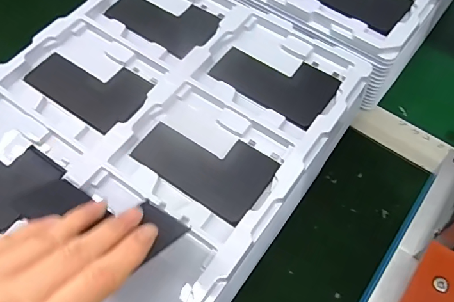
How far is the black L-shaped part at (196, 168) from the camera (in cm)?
33.0
